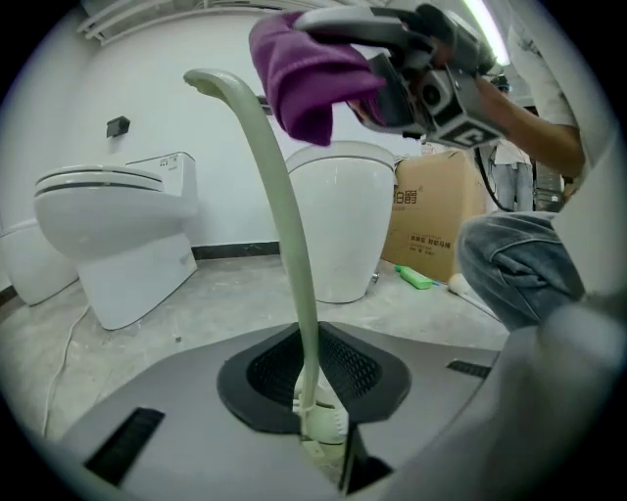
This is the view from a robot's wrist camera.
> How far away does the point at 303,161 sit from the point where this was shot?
36.2 cm.
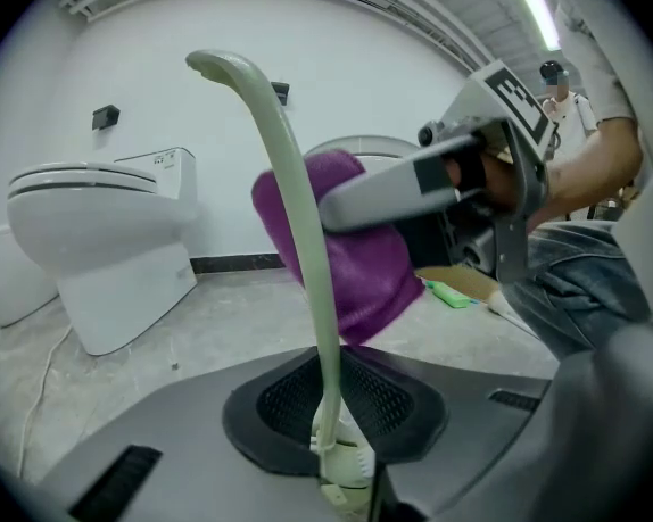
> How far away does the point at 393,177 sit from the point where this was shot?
8.2 cm.
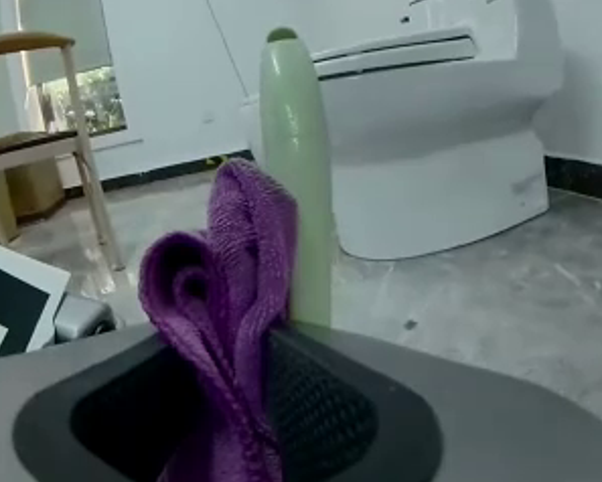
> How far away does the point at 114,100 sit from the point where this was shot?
180.6 cm.
